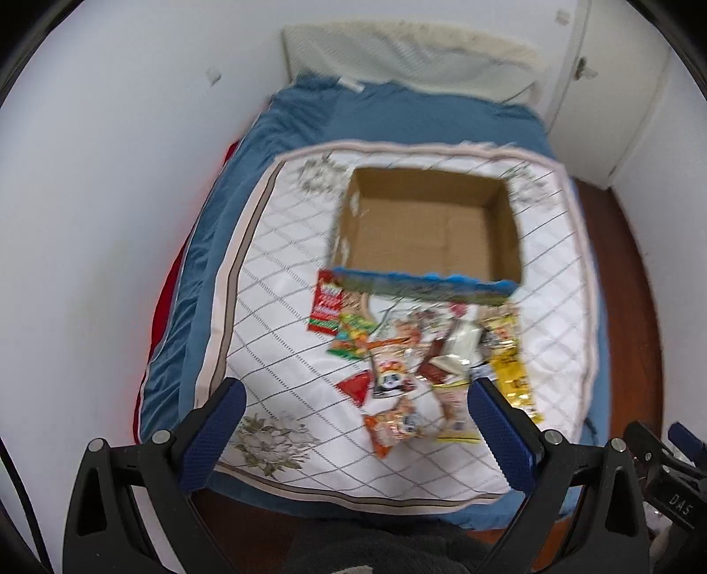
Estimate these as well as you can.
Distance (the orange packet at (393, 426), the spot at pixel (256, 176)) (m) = 0.727
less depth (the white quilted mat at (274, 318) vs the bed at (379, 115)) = white quilted mat
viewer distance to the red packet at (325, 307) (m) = 0.525
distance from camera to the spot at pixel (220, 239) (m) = 0.591
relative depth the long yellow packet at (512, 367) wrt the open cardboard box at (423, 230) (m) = -0.140
